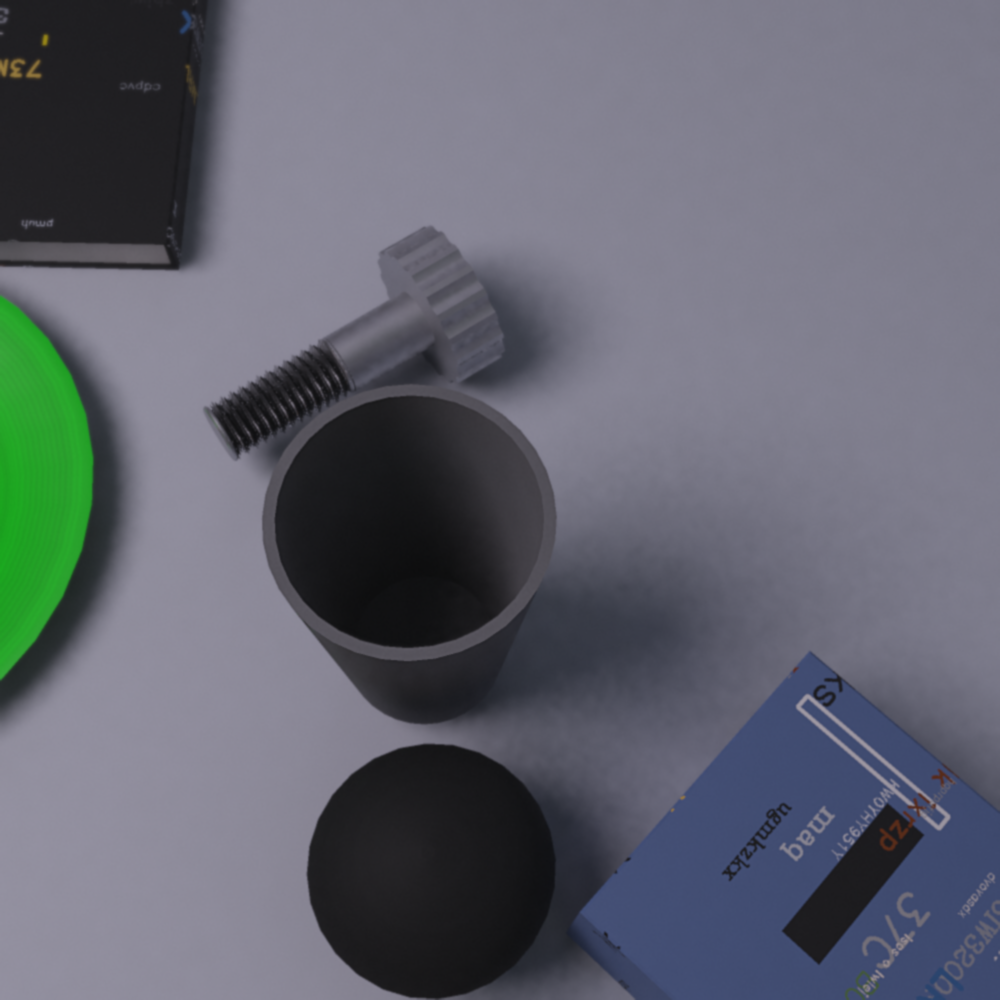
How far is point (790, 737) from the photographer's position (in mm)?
382

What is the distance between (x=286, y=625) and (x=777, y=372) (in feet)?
0.593

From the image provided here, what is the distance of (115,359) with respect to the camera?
487 millimetres

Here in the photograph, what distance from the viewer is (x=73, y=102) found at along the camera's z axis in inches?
19.77

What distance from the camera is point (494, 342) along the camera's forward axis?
0.458m

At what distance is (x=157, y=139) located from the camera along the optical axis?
19.58 inches

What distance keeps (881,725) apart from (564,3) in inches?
11.74

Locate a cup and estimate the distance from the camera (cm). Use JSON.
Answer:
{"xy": [411, 543], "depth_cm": 43.5}

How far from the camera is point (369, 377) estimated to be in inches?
18.05

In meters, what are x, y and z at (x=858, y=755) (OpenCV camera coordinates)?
(0.093, 0.066, 0.381)

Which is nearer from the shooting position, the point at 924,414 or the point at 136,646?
the point at 136,646

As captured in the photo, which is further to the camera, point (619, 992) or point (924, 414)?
point (924, 414)

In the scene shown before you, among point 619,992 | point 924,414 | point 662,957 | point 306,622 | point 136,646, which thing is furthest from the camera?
point 924,414

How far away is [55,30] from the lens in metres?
0.513

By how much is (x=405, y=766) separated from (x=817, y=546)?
0.160 meters

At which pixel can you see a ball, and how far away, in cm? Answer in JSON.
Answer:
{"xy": [431, 871], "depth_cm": 36.5}

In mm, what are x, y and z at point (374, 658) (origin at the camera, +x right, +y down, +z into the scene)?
(-29, 36, 337)

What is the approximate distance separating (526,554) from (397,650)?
56 mm

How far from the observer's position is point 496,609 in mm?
439
